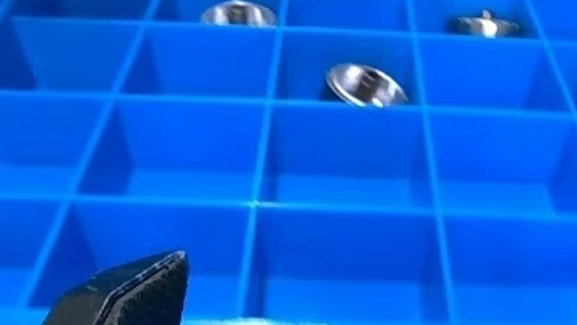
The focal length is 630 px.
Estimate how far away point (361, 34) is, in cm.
25.4
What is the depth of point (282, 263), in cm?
20.0
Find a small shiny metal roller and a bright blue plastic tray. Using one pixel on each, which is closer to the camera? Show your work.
Small shiny metal roller: at (362, 85), depth ~ 24.6 cm
Bright blue plastic tray: at (405, 298), depth ~ 20.3 cm
Comparison: 20.3 < 24.6
Answer: bright blue plastic tray
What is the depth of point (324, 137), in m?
0.23
